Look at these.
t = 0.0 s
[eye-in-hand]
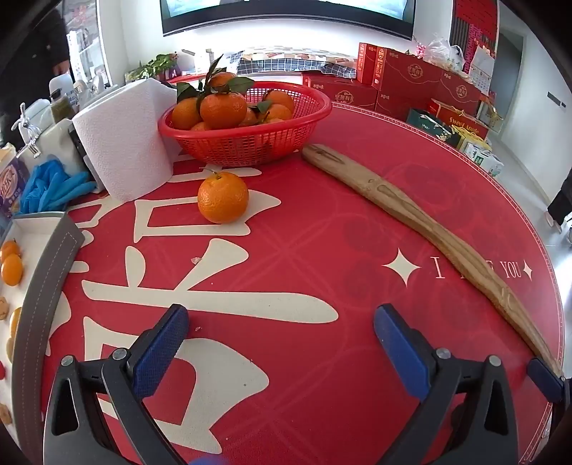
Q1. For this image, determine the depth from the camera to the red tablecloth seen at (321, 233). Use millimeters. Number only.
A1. 139

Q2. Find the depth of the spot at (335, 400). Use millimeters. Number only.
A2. 82

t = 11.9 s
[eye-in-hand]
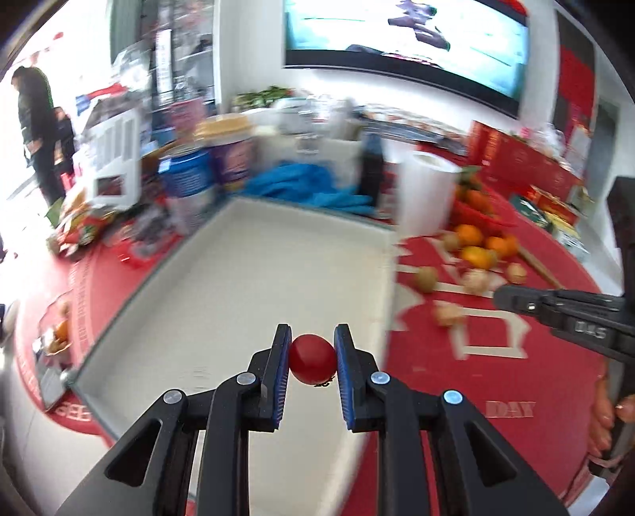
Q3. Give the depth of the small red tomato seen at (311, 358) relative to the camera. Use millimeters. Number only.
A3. 94

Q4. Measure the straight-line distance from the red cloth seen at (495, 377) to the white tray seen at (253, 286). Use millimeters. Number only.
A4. 239

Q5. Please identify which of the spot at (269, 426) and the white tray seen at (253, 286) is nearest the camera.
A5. spot at (269, 426)

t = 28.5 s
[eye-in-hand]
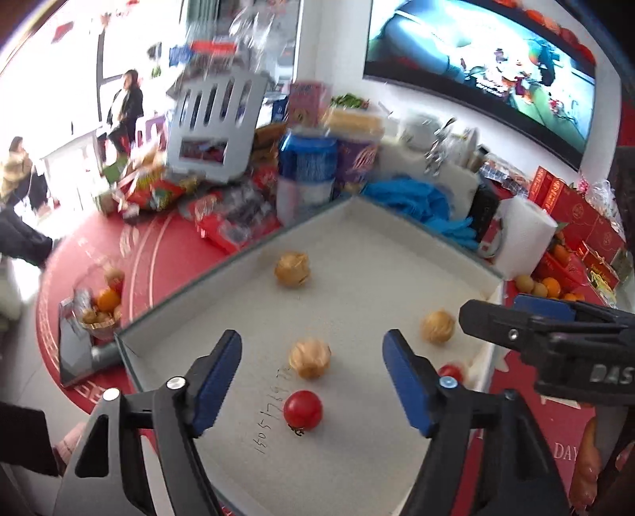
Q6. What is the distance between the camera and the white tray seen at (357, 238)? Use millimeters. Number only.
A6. 257

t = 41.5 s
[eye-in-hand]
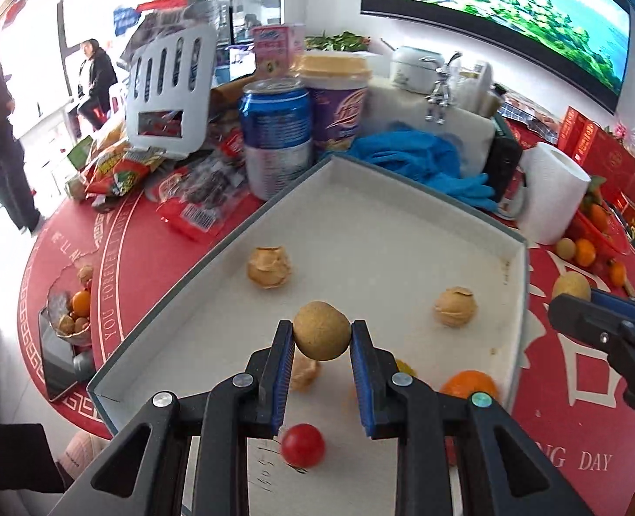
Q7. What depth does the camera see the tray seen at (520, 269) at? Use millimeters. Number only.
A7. 169

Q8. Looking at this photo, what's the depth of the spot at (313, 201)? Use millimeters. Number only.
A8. 235

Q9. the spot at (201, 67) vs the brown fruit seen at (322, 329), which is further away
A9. spot at (201, 67)

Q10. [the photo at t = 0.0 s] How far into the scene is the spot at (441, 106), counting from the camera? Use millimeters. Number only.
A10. 775

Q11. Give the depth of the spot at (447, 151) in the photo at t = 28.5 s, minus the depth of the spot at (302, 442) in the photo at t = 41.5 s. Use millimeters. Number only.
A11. 143

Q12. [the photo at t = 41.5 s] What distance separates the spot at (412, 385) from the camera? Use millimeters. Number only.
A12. 73

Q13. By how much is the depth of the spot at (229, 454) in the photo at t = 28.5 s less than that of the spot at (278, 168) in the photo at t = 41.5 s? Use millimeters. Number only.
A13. 110

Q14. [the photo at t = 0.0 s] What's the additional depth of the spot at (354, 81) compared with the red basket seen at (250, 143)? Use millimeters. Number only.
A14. 836

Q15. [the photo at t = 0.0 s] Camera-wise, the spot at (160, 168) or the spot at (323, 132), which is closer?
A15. spot at (160, 168)

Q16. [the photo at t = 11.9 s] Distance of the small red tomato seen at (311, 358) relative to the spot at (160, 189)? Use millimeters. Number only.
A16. 327

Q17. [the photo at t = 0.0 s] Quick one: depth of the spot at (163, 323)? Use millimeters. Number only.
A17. 81

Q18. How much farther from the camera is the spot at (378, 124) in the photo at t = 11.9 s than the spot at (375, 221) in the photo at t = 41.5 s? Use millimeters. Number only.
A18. 1040

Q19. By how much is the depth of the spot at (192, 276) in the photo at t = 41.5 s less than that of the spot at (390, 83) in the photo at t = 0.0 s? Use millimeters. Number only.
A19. 693

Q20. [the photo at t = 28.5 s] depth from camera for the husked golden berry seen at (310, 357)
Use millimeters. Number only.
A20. 138

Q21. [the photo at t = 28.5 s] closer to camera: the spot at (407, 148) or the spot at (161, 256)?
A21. spot at (161, 256)

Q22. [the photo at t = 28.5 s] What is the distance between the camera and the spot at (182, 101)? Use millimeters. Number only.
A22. 229

